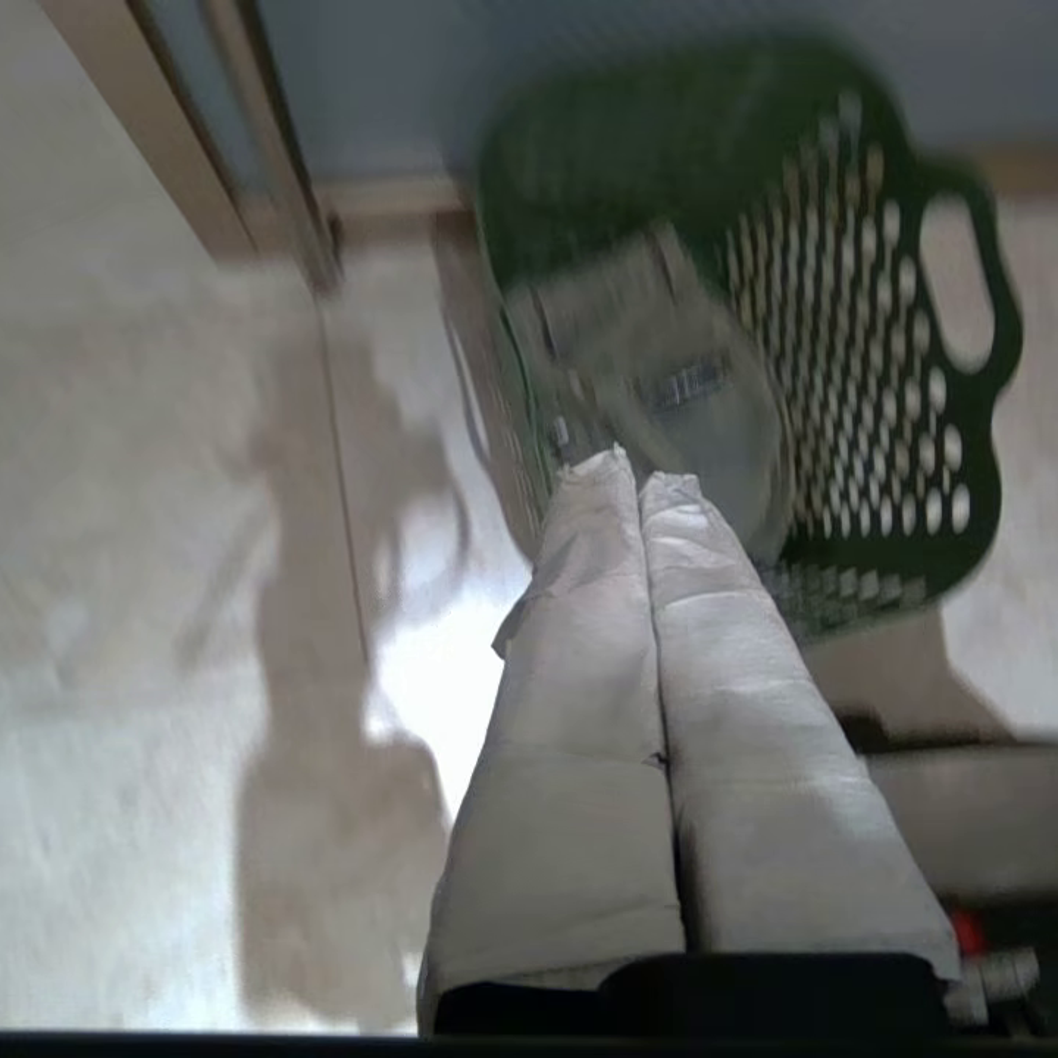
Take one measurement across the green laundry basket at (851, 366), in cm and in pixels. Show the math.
Real span ≈ 38.3 cm
Edge pixels: (597, 72), (994, 531)
Span in pixels = sqrt((994 - 597)^2 + (531 - 72)^2) = 607 px
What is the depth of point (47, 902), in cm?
80.7
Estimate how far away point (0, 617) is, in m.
0.815
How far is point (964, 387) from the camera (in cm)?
58.9
